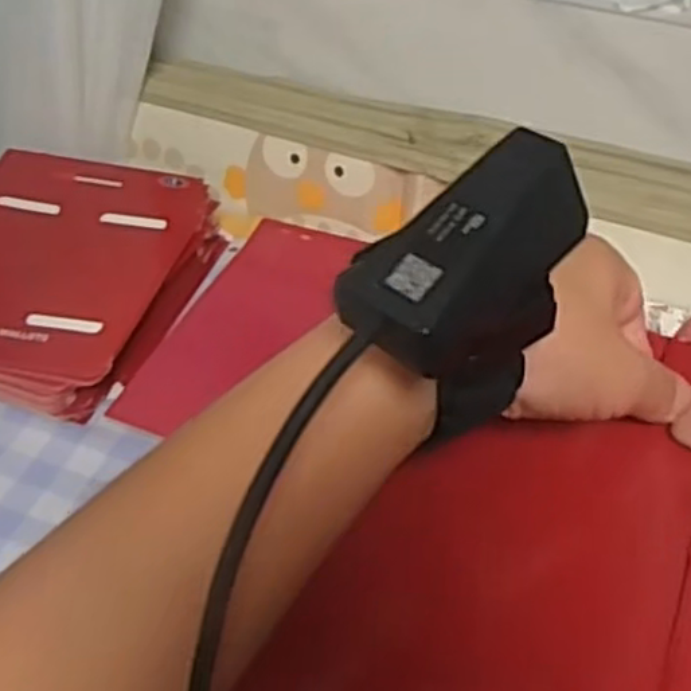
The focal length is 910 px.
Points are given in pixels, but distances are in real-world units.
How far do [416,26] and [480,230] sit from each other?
59.4 cm

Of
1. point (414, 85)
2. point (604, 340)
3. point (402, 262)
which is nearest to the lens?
point (402, 262)

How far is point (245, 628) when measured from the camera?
0.245m

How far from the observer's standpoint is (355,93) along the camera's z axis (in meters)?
0.826

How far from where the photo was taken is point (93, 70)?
77.7cm

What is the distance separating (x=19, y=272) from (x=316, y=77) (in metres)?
0.330

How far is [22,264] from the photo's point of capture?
714 millimetres

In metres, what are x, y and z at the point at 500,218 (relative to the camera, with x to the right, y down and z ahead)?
(0.039, -0.033, 0.230)

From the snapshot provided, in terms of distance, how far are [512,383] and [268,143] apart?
0.579m

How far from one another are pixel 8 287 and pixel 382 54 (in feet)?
1.236

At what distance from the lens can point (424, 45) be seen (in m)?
0.775

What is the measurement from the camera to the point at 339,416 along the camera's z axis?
25.2cm

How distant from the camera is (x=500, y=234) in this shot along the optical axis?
0.231 meters

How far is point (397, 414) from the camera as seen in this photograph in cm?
26.2

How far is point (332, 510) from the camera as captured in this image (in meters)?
0.261

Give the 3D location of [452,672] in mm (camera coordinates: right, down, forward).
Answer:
(35, 107, 327)

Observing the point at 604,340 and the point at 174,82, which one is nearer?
the point at 604,340

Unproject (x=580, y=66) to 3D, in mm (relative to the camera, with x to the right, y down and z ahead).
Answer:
(196, -236, 745)

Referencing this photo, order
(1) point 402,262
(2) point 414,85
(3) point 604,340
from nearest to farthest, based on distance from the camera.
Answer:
(1) point 402,262, (3) point 604,340, (2) point 414,85

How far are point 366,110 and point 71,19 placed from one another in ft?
0.885

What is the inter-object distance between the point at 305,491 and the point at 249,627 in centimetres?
3.7

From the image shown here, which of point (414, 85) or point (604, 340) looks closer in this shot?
point (604, 340)

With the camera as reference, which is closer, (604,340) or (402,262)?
(402,262)
